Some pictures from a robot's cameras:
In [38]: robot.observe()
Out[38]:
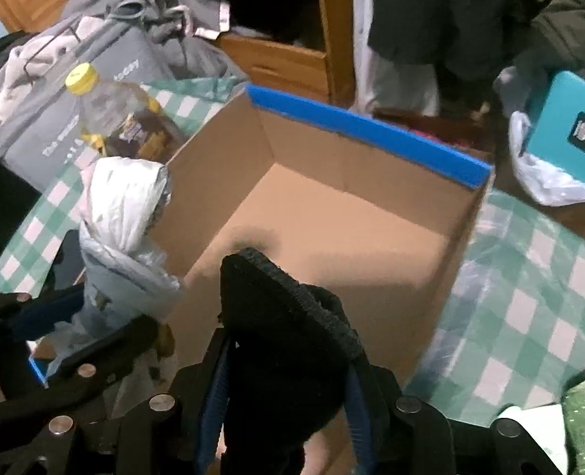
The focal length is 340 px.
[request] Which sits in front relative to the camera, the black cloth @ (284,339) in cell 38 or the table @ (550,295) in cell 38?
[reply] That's the black cloth.
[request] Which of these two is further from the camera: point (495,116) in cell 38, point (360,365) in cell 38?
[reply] Point (495,116) in cell 38 is more distant.
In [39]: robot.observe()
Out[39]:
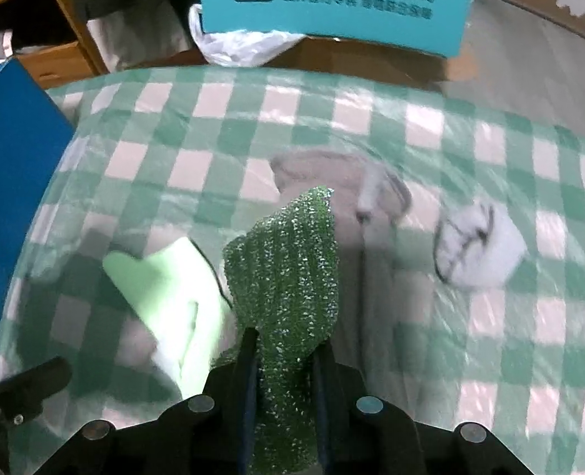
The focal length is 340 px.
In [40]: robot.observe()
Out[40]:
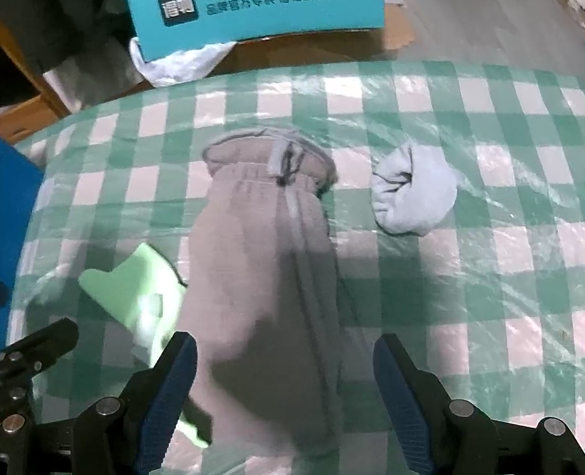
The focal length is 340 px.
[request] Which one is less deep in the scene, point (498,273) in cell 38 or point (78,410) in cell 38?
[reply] Point (78,410) in cell 38 is closest.
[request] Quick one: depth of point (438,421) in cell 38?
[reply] About 6.6 centimetres from the camera.
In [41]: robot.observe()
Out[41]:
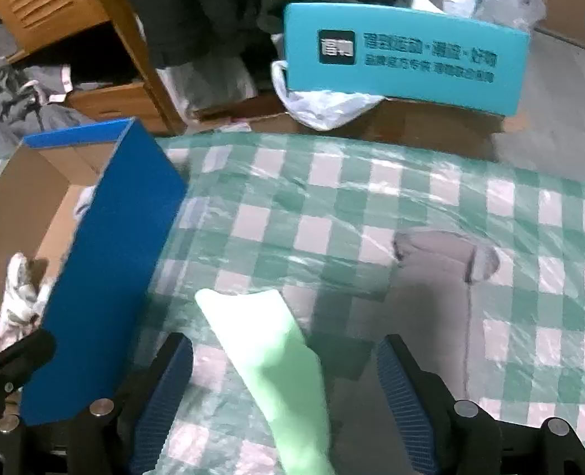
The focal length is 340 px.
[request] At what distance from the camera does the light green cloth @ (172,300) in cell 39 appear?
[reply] Roughly 22.2 centimetres.
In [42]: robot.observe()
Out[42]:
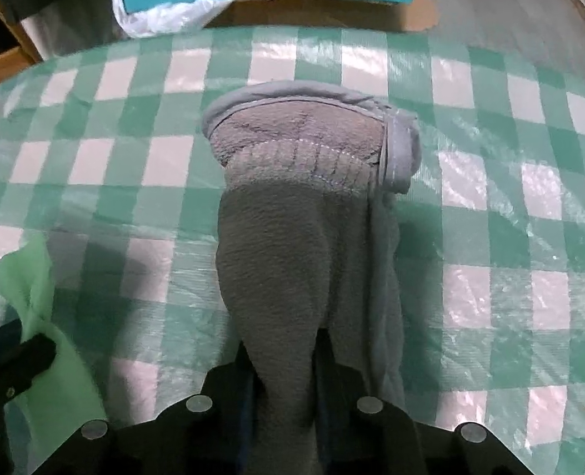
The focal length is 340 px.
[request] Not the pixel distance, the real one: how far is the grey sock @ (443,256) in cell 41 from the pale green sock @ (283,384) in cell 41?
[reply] Looks like 16.1 centimetres.
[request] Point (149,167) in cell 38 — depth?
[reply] The depth is 13.6 centimetres.
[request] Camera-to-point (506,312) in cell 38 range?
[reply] 25.8 centimetres, roughly.
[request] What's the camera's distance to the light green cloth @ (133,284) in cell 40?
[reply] Approximately 24.6 centimetres.
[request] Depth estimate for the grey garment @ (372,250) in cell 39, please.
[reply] I'd estimate 19.1 centimetres.
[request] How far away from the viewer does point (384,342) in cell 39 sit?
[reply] 19.2 centimetres or so.
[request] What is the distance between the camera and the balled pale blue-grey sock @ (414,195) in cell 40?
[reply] 20.6 centimetres, roughly.
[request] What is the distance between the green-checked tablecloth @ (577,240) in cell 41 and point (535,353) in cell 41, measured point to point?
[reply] Around 12.8 centimetres, point to point.
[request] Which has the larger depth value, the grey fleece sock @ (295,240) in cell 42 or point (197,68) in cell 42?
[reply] That would be point (197,68) in cell 42.
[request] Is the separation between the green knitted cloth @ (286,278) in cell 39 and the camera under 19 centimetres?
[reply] Yes
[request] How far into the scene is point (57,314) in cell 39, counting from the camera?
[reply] About 21.3 centimetres.
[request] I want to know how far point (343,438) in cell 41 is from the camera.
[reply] Its depth is about 22.5 centimetres.
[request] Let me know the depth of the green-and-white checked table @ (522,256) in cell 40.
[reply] Estimated at 21.3 centimetres.
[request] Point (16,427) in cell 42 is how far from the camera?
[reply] It's about 14.1 centimetres away.
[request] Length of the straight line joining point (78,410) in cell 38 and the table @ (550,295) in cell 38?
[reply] They're about 36.4 centimetres apart.
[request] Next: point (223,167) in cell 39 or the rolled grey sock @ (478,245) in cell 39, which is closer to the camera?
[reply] That's the rolled grey sock @ (478,245) in cell 39.
